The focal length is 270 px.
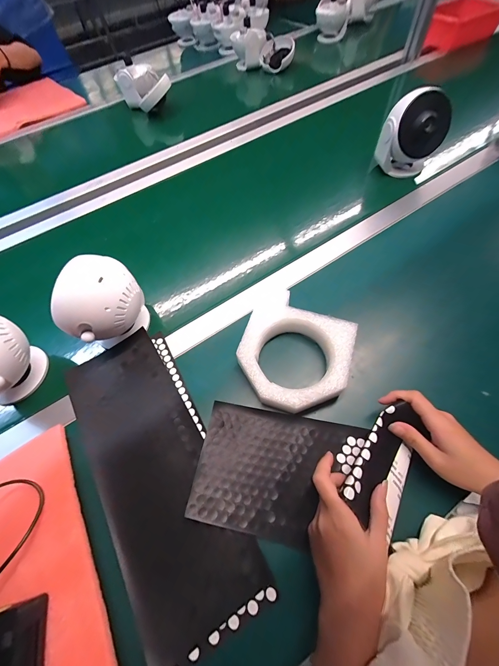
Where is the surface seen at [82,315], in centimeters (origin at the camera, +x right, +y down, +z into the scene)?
(-20.6, -2.2, 33.0)

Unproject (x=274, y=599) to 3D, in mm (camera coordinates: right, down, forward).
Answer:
(25, 264, 265)

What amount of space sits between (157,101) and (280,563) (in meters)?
1.110

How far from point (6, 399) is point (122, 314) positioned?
0.229m

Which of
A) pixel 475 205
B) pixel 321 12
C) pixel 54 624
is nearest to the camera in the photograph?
pixel 54 624

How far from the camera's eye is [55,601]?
0.256m

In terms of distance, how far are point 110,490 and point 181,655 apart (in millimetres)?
165

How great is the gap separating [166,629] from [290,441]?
0.215 metres

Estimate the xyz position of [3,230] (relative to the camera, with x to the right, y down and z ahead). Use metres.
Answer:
(-0.633, -0.263, 0.687)

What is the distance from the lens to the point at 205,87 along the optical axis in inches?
44.34

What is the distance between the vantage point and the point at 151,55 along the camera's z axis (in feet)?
3.700

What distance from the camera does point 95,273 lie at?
33.5 centimetres

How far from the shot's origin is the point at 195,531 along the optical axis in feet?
0.958

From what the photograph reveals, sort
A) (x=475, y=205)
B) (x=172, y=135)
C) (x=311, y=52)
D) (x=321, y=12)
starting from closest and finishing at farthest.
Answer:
(x=475, y=205) → (x=172, y=135) → (x=321, y=12) → (x=311, y=52)

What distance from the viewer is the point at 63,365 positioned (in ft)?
1.450

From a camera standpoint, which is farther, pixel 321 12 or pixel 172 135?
pixel 321 12

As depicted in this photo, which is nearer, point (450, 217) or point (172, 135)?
point (450, 217)

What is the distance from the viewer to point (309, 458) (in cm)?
32.1

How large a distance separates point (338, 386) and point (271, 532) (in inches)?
6.94

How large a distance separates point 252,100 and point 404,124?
77.9cm

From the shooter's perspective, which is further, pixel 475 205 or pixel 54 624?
pixel 475 205

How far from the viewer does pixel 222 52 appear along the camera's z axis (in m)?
1.072

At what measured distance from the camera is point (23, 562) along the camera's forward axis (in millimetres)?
279
